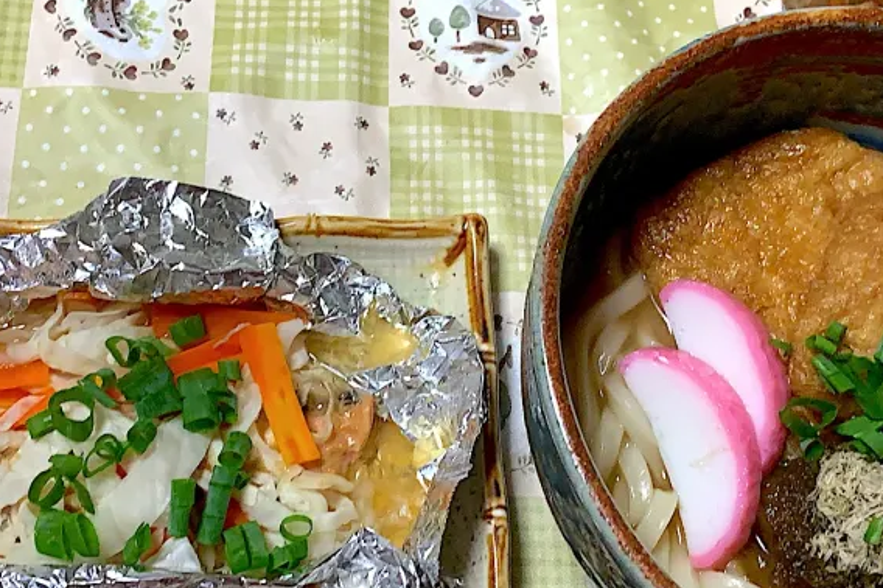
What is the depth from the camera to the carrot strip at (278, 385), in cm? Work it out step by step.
Edges: (253, 324), (301, 465)
True size parallel to the image plane ~ 4.0 cm
Size in pixels = sqrt((301 - 253)**2 + (465 - 324)**2) = 149 px
Focal length ~ 1550 px
Depth = focal length * true size / size in pixels = 1550 * 4.0 / 149 = 41.6 cm
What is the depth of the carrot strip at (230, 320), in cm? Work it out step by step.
Edges: (148, 312), (298, 316)
True size parallel to the image plane ~ 4.2 cm
Size in pixels = sqrt((298 - 148)**2 + (316 - 312)**2) = 150 px
Depth = focal length * true size / size in pixels = 1550 * 4.2 / 150 = 43.4 cm
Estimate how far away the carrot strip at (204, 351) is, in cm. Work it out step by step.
Edges: (170, 368), (240, 340)
True size parallel to the image plane ~ 2.1 cm
Size in pixels = sqrt((240 - 170)**2 + (368 - 340)**2) = 75 px
Depth = focal length * true size / size in pixels = 1550 * 2.1 / 75 = 43.4 cm
